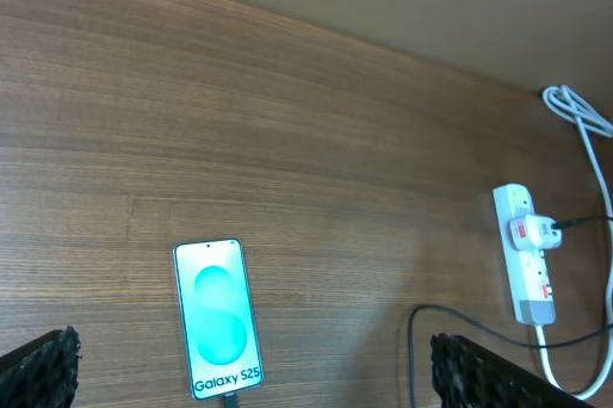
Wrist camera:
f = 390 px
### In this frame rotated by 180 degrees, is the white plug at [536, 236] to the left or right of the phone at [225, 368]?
left

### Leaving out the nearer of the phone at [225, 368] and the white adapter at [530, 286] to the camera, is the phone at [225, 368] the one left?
no

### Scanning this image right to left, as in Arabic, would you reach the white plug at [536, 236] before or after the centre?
before

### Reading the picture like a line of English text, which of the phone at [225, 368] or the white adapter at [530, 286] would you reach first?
the phone

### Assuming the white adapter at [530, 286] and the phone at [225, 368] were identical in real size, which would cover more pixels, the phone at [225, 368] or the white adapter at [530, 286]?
the phone

